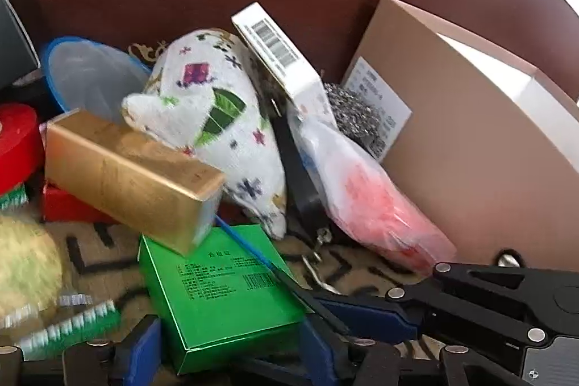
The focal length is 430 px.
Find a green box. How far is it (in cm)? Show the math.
Position in the image: (219, 304)
Endpoints: (155, 307), (273, 278)
Span in the image = sqrt((273 - 155)^2 + (307 - 278)^2) = 122 px
Physical span: about 4.7 cm
Distance from the camera = focal length * physical span / span in the image = 430 * 4.7 / 122 = 16.6 cm
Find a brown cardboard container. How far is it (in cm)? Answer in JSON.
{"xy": [516, 168], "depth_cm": 20.9}
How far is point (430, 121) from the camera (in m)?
0.271
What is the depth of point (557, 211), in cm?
18.5
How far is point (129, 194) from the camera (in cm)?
16.7
